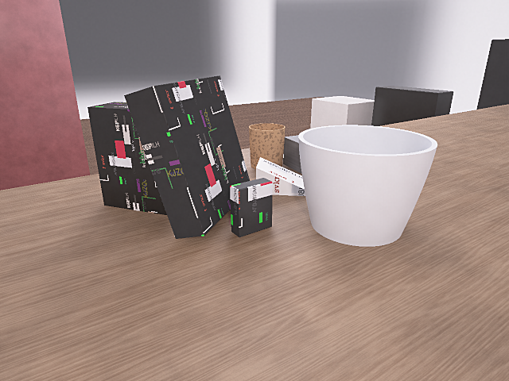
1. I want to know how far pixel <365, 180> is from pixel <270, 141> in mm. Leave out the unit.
255
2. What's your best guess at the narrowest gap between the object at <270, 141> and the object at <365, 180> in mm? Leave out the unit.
139
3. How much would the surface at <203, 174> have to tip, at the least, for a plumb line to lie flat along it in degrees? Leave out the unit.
16
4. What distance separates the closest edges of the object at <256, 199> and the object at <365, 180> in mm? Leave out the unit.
31
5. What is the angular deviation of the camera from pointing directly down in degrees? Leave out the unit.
69
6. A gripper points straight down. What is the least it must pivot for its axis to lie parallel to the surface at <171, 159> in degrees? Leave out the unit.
0
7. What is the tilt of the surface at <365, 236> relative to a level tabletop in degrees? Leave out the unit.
76
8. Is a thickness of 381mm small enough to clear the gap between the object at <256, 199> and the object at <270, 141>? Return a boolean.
false
